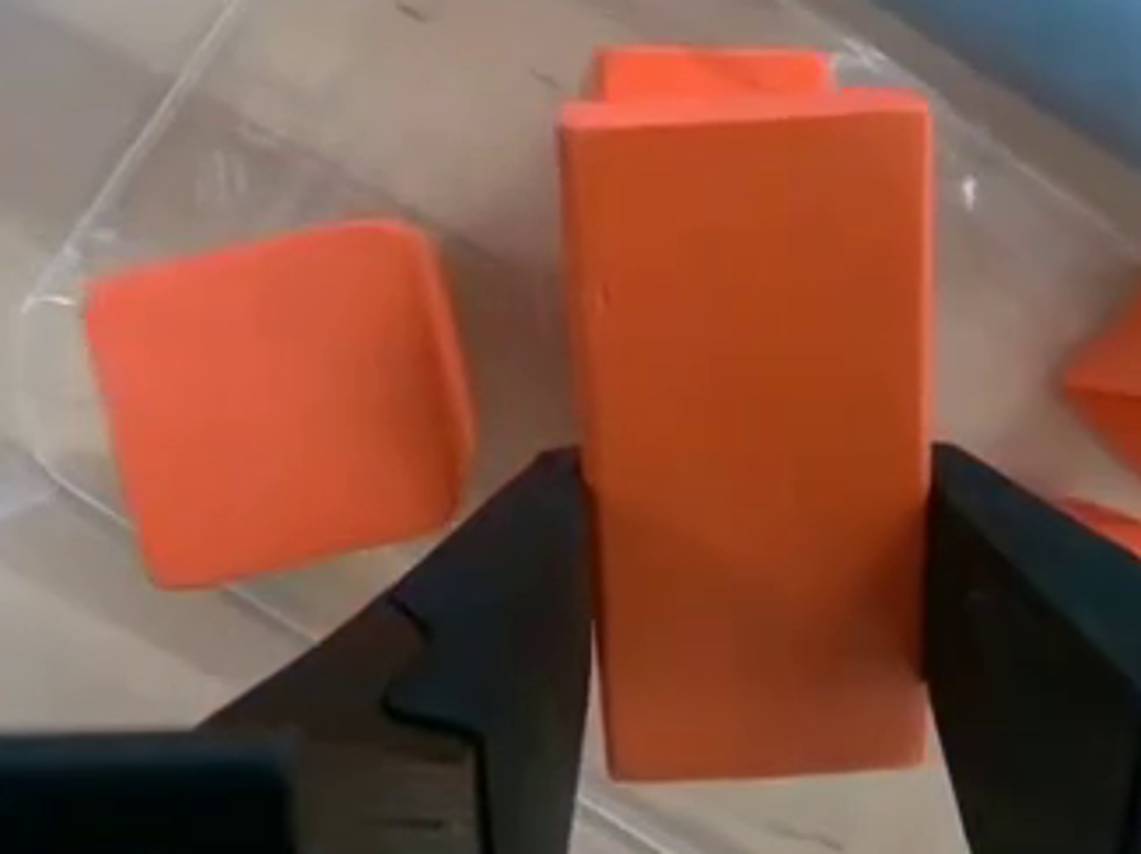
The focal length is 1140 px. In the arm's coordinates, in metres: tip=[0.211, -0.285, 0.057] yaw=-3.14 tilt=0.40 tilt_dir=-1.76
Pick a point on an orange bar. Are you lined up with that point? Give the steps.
Orange bar: at (750, 383)
Spot straight below the gripper: (752, 491)
Error right in the picture ≈ -0.003 m
Error up in the picture ≈ 0.011 m
Picture right, in the arm's axes = (cos(yaw), sin(yaw)) = (cos(-3.14), sin(-3.14)) = (-1.000, -0.002)
Picture up, in the arm's axes = (-sin(yaw), cos(yaw)) = (0.002, -1.000)
Move = error right * picture right + error up * picture up = -0.003 * (-1.000, -0.002) + 0.011 * (0.002, -1.000) = (0.003, -0.011) m
New position = tip + move = (0.211, -0.285) + (0.003, -0.011) = (0.214, -0.296) m
Length of the move = sqrt(0.003^2 + (-0.011)^2) = 0.011 m
Lined up (within 0.02 m)? 0.011 < 0.02, so yes
